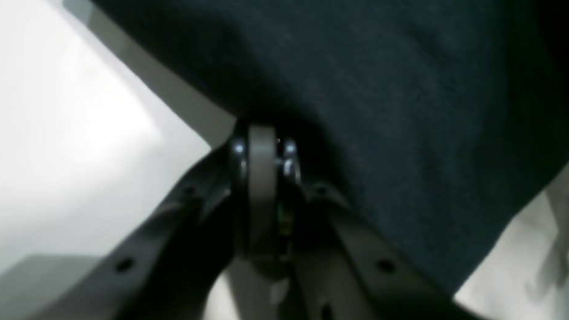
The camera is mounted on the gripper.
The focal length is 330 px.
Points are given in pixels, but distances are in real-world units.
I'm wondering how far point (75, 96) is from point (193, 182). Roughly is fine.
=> 51 mm
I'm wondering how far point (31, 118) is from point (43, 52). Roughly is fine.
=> 21 mm
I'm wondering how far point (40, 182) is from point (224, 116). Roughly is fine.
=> 63 mm
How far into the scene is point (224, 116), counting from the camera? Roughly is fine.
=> 120 mm
